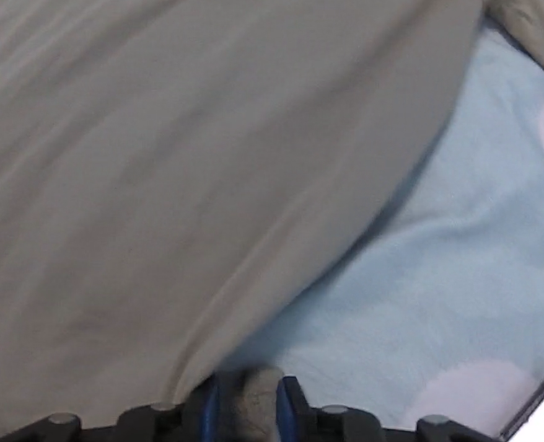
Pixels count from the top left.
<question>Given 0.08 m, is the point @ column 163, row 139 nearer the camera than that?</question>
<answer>no</answer>
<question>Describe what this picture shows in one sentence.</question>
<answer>A large grey-brown cloth lies over a light blue fabric, with a black gripper at the bottom edge of the view.</answer>
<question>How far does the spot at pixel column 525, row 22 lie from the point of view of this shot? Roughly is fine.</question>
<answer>roughly 0.21 m</answer>
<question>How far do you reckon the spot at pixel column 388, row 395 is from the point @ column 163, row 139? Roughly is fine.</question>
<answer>roughly 0.14 m</answer>
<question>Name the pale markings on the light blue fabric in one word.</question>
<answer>Spots</answer>
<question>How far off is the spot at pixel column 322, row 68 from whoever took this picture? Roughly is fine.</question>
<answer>roughly 0.21 m</answer>
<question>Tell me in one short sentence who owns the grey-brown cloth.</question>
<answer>The photo can't tell me who owns it.</answer>
